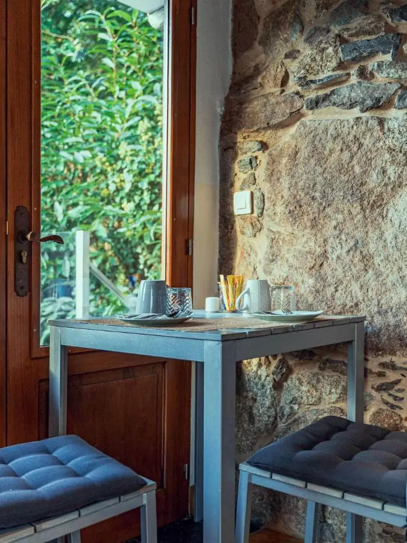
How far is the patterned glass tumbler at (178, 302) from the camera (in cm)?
177.2
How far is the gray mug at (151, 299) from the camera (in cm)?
175.4
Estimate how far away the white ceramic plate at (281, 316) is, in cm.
185.8
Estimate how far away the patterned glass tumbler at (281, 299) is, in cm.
200.8
